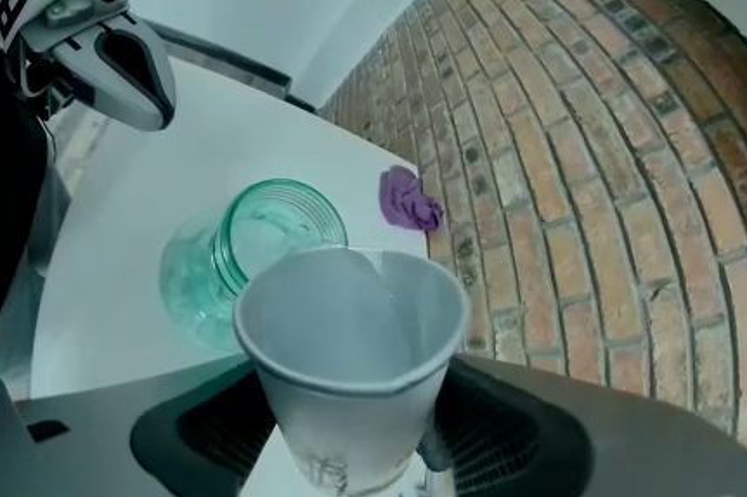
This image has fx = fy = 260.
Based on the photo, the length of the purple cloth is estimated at 16 cm.
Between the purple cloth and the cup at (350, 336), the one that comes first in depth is the cup.
